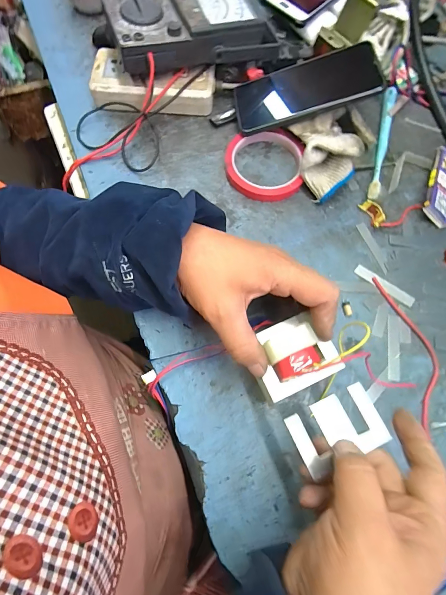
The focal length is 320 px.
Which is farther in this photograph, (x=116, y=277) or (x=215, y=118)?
(x=215, y=118)

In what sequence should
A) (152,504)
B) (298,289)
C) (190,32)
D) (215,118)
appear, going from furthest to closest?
(215,118) → (190,32) → (152,504) → (298,289)

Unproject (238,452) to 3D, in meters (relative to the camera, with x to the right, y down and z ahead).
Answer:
(0.014, 0.138, 0.289)

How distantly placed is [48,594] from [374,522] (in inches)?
6.43

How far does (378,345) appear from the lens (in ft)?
1.061

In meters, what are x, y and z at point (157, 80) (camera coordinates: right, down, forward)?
(-0.080, -0.264, 0.394)

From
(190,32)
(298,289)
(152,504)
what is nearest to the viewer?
(298,289)

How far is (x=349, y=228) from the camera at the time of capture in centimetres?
37.0

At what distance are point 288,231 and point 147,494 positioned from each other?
0.964 feet

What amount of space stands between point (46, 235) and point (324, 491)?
0.300 m

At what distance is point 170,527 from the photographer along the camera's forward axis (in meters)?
0.289

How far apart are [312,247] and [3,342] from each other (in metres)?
0.294

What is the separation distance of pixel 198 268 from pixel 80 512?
16.2 cm

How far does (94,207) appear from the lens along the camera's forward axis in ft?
0.888

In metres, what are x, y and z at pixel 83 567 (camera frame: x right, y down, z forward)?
(-0.063, 0.123, 0.147)

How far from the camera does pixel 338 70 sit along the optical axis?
400 millimetres

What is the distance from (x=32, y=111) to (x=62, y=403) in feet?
1.977

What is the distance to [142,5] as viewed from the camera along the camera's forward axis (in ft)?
1.179

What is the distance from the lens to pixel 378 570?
0.170m

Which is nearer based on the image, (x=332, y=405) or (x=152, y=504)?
(x=332, y=405)

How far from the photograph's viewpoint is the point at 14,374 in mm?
185

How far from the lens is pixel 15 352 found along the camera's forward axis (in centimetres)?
19.5
